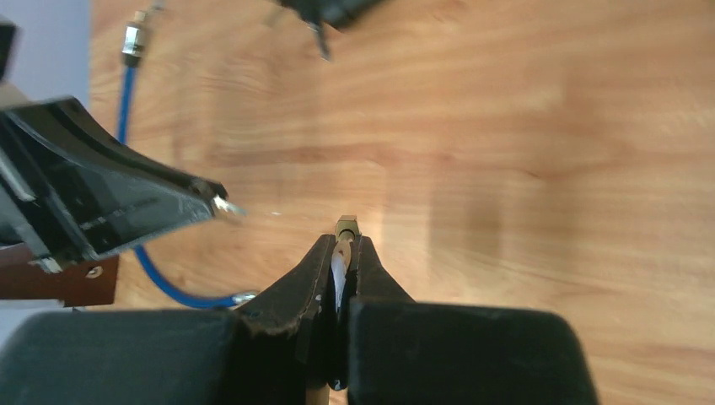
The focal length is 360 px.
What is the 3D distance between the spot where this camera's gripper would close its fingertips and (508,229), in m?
0.122

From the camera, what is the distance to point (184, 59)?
0.451 meters

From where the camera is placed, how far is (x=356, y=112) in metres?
0.290

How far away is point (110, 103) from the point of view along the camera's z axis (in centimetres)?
59.3

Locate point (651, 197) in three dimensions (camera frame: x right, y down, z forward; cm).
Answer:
(14.9, -0.1, 17.9)

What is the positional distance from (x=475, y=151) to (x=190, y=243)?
1.173ft

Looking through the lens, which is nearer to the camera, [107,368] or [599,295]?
[107,368]

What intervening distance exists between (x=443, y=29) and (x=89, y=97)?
68.0 cm

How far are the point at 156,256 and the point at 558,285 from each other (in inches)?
19.04

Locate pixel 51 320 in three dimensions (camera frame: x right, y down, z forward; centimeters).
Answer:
(-2.9, 1.1, 3.4)

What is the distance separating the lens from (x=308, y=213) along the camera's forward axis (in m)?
0.321

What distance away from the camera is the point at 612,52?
18.8 cm

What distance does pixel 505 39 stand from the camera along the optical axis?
0.725 ft

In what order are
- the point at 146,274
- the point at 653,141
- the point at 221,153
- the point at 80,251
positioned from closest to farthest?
1. the point at 653,141
2. the point at 80,251
3. the point at 221,153
4. the point at 146,274

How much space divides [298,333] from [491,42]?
0.230 m

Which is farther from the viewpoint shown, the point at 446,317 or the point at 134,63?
the point at 134,63

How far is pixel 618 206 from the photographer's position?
18.7cm

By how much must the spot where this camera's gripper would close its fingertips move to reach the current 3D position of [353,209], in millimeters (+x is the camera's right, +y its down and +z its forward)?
(6, -11, 142)

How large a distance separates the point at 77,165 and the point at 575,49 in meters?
0.293

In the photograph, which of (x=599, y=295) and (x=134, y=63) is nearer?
(x=599, y=295)

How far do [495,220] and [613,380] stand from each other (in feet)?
0.334

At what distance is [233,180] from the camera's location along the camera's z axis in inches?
15.24

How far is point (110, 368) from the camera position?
0.101 ft

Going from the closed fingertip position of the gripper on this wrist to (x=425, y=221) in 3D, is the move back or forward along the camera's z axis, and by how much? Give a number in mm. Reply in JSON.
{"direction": "forward", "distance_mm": 104}

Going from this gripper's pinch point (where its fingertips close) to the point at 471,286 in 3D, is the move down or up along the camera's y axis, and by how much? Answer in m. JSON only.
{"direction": "down", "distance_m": 0.037}

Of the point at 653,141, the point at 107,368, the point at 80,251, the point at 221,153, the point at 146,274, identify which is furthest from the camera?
the point at 146,274

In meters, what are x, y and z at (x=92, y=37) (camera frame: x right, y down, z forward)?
(-0.471, -0.293, 0.644)
